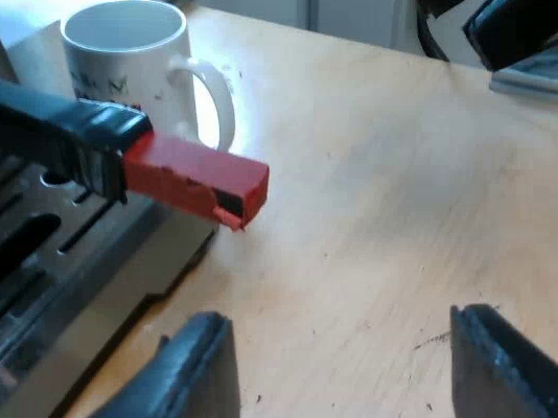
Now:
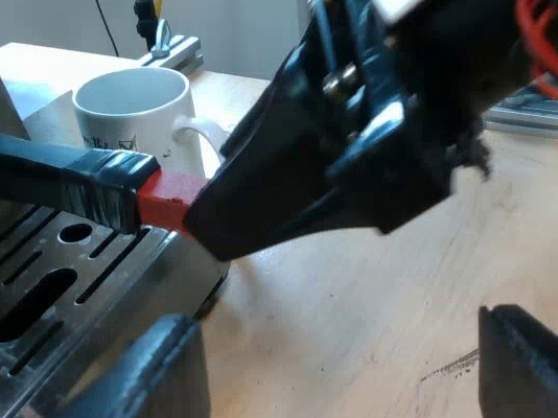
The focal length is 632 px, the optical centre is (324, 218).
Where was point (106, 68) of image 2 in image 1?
out of view
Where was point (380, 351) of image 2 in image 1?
[374, 317]
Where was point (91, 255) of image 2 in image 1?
[76, 200]
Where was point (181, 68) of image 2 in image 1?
[174, 1]
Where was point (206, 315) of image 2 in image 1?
[195, 267]
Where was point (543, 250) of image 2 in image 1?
[544, 221]
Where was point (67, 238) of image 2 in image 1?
[50, 180]
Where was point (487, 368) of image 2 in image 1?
on the gripper
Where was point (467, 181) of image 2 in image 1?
[470, 144]
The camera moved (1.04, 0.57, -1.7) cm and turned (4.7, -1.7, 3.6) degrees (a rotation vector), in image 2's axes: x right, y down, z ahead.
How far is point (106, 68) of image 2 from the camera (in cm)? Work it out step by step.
Match in image 1: out of view, so can't triangulate
Depth by eye ≈ 70.7 cm
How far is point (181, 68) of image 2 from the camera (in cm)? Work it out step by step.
Match in image 1: (174, 1)
Lens distortion: small
With the camera's turn undone = (174, 1) rotated by (-4.7, 1.7, -3.6) degrees = (186, 68)
Disparity in x = 186 − 181 = 5 px, too small to triangulate
Depth by eye ≈ 67.3 cm
